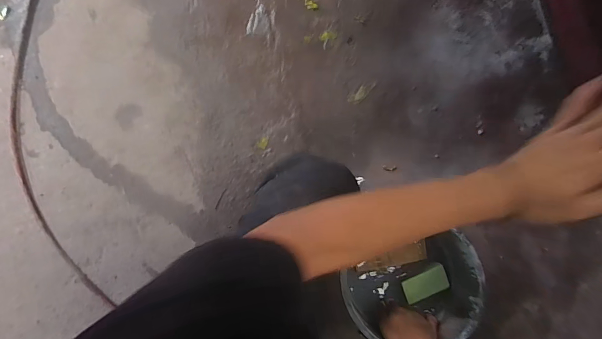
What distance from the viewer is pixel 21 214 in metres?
0.84

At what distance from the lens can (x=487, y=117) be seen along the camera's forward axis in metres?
0.93

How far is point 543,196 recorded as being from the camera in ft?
1.23

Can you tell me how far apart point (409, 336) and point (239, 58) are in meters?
0.75

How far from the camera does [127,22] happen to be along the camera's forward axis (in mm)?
926

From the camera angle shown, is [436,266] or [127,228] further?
[127,228]

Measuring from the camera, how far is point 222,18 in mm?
942

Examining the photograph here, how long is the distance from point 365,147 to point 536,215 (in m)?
0.54

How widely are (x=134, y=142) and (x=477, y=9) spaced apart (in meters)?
1.01

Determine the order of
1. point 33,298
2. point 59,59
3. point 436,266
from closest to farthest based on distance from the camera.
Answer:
1. point 436,266
2. point 33,298
3. point 59,59

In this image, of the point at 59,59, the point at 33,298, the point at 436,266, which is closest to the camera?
the point at 436,266

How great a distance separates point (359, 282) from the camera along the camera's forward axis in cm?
71.4

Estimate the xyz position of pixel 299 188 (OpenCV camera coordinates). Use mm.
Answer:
(-2, 30, 541)

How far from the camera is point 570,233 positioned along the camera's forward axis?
90.4 centimetres

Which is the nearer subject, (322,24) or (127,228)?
(127,228)

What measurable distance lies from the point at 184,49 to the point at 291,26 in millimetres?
294

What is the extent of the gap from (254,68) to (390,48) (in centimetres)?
36.4

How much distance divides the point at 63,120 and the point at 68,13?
293 millimetres

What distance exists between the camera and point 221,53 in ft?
3.03

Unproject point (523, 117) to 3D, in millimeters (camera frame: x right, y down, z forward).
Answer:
(610, -143, 951)

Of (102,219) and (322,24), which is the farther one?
(322,24)

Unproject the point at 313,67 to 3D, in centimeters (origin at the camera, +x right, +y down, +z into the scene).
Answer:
(3.3, -27.2, 92.9)

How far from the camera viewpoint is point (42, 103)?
886mm
